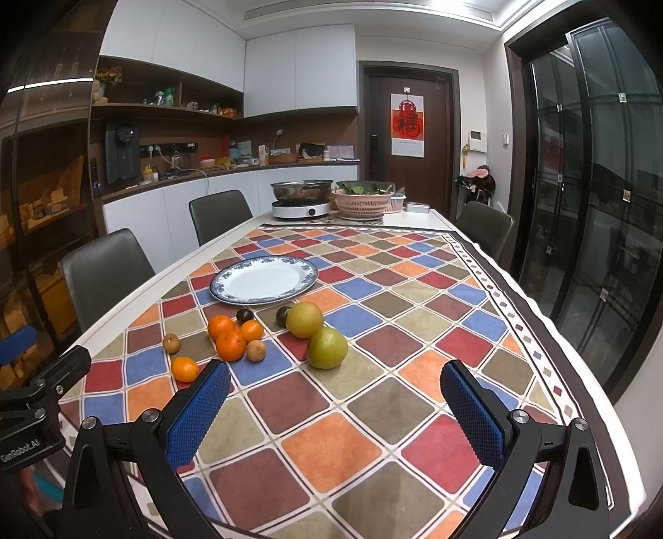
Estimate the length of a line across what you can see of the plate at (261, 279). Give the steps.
Physical span ≈ 21.5 cm
Edge pixels: (209, 289), (317, 270)
Span in pixels = √((317 − 209)² + (289 − 270)²) = 110 px
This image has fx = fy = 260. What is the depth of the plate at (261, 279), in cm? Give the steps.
Distance = focal length × physical span ÷ span in pixels = 260 × 21.5 ÷ 110 = 50.8 cm
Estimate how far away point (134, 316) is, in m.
0.377
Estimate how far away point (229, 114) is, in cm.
178.3
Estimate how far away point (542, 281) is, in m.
1.372
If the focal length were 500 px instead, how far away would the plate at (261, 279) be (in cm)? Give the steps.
Distance = focal length × physical span ÷ span in pixels = 500 × 21.5 ÷ 110 = 97.7 cm
